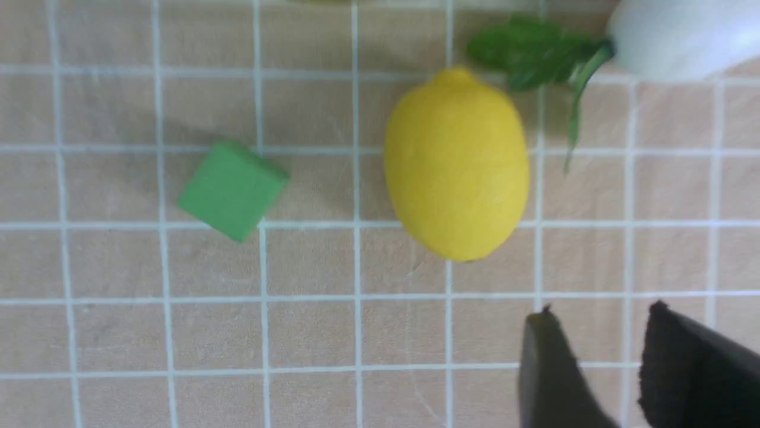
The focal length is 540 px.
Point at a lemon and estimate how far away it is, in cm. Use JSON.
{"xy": [458, 170], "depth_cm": 22.4}
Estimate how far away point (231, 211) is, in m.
0.244
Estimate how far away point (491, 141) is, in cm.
22.6
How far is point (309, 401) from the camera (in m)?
0.291
